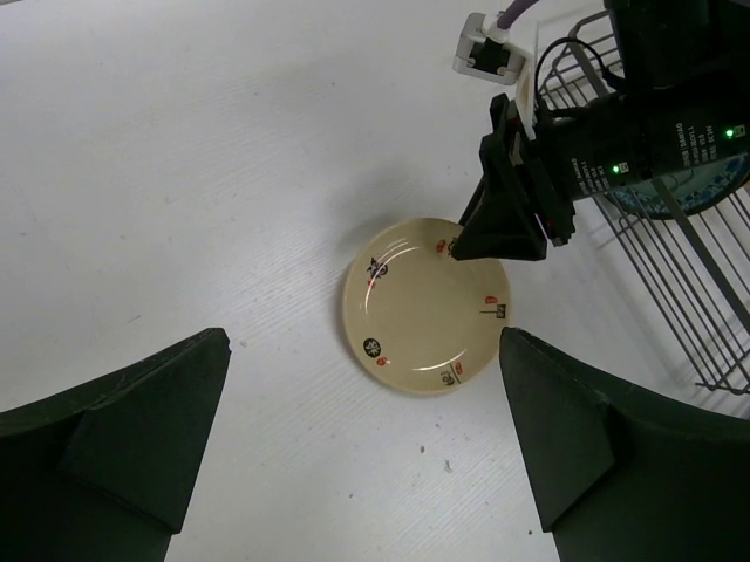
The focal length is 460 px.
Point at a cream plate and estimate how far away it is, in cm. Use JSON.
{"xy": [425, 313], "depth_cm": 41.3}
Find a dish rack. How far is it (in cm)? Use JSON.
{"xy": [681, 274], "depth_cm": 50.9}
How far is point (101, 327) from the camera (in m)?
0.34
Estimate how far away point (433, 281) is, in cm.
42.2
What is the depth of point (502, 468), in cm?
40.7
